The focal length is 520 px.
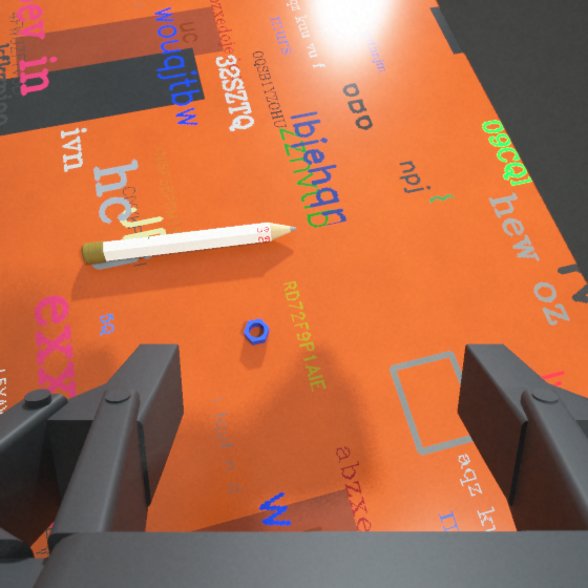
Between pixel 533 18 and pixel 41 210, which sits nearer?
pixel 41 210

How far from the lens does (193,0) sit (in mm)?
315

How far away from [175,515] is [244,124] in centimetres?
19.1

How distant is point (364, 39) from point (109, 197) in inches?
6.79

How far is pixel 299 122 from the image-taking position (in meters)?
0.28

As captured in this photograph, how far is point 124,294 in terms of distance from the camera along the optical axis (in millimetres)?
235

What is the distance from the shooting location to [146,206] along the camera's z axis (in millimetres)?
254

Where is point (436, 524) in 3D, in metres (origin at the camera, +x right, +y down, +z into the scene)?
(0.054, 0.087, 0.198)

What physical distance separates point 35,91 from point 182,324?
162 mm

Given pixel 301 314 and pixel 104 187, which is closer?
pixel 301 314

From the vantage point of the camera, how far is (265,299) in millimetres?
235

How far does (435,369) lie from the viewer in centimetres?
22.3

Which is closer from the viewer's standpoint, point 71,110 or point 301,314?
point 301,314

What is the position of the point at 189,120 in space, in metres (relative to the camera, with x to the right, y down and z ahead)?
(-0.055, -0.092, 0.277)

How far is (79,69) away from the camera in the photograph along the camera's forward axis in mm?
290

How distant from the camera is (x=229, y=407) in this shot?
0.21 metres

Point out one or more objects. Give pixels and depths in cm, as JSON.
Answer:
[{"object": "pencil", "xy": [182, 242], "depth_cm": 23.6}, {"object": "nut", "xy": [251, 327], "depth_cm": 22.7}]

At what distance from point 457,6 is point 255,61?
45.64 inches
